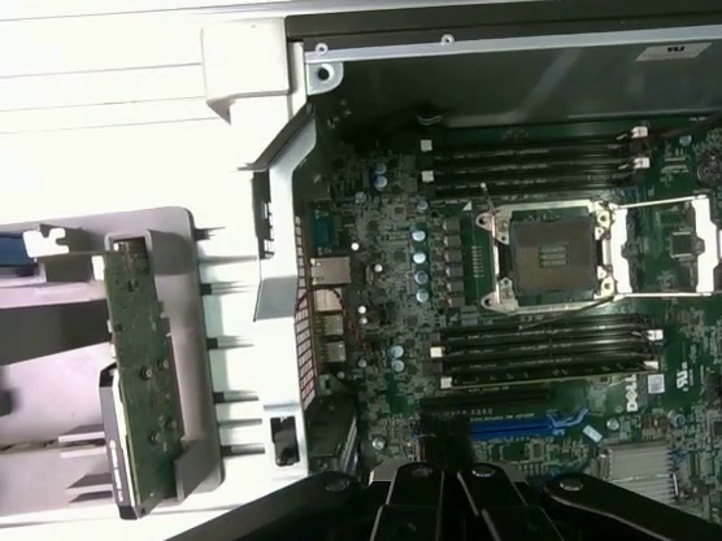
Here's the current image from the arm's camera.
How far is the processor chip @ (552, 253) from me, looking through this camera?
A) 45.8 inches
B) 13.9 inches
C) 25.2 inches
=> B) 13.9 inches
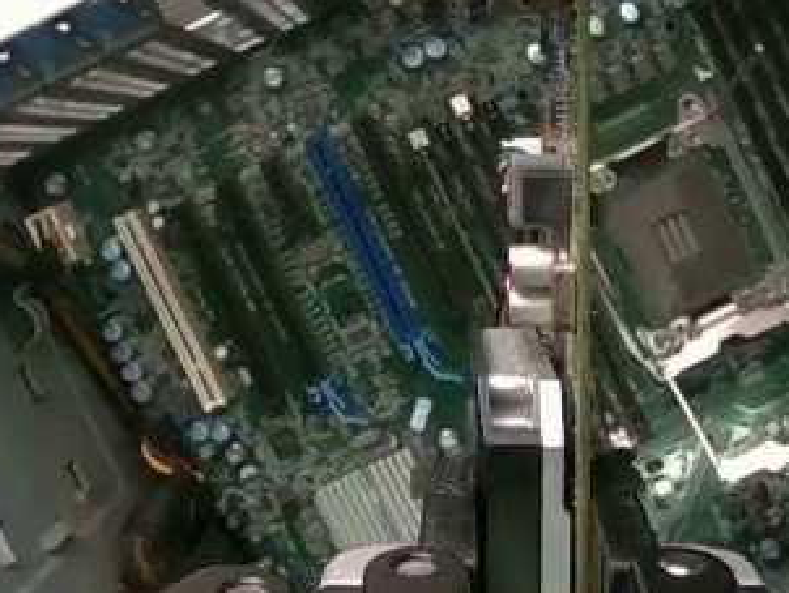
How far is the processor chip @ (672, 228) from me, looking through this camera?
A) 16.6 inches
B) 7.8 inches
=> A) 16.6 inches
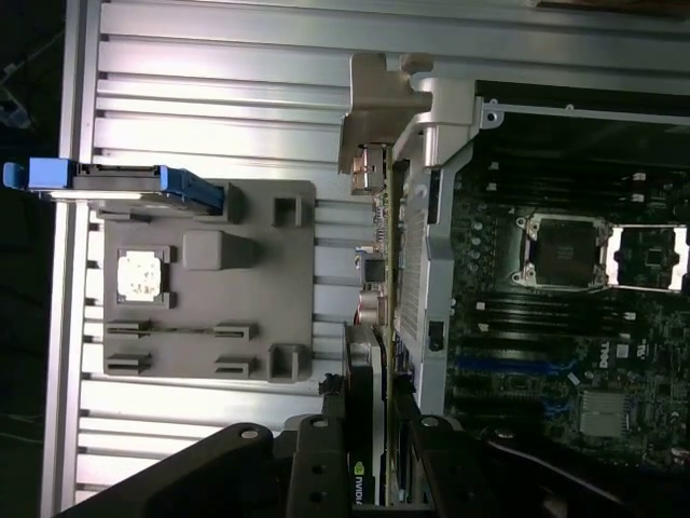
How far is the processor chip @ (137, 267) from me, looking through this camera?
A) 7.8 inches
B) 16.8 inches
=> B) 16.8 inches
